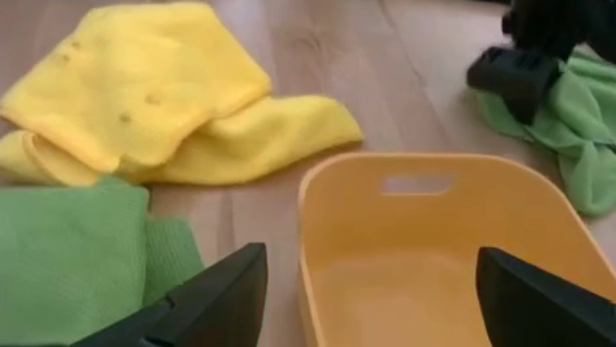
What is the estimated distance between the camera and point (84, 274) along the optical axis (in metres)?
0.166

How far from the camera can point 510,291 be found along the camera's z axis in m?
0.085

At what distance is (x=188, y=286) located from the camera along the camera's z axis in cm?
7.8

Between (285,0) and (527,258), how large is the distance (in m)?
0.355

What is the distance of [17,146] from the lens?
9.51 inches

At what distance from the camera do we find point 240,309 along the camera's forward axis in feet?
0.268

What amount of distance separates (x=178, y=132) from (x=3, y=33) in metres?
0.193

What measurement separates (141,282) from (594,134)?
393 millimetres

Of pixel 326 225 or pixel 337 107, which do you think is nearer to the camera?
pixel 326 225

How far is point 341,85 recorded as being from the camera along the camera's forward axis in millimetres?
379

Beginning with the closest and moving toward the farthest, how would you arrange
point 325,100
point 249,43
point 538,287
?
point 538,287 → point 325,100 → point 249,43

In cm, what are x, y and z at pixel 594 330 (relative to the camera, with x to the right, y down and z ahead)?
(4.4, 2.4, 6.2)

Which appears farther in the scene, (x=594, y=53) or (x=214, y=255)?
(x=594, y=53)

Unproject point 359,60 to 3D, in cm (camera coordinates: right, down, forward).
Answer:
(5.1, -10.8, 41.3)

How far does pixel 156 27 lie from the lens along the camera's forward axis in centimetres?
30.4

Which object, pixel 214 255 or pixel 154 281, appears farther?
pixel 214 255

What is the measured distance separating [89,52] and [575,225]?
301 mm

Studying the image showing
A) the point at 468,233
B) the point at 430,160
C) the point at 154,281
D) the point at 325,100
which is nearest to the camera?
the point at 154,281

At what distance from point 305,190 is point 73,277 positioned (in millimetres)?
95

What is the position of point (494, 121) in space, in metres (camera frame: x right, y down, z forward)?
(0.171, -0.047, 0.383)

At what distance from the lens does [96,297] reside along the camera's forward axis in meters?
0.161

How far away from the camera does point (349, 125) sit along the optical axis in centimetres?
31.7

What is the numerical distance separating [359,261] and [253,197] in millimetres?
79
